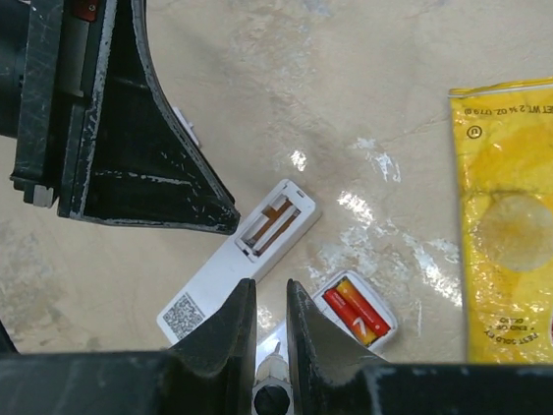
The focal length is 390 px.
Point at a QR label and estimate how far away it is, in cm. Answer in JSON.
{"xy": [186, 315], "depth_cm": 28.8}
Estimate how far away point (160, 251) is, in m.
0.331
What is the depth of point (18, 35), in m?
0.145
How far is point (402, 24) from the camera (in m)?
0.292
